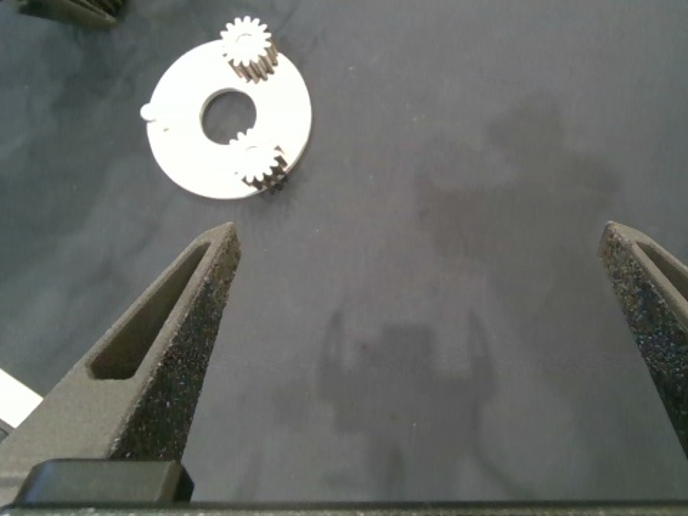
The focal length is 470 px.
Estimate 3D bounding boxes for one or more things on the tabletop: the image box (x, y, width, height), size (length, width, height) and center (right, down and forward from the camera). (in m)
1. white ring plate: [140, 40, 171, 159]; [0.135, 0.126, 0.015]; [-0.096, -0.112, 0.392] m

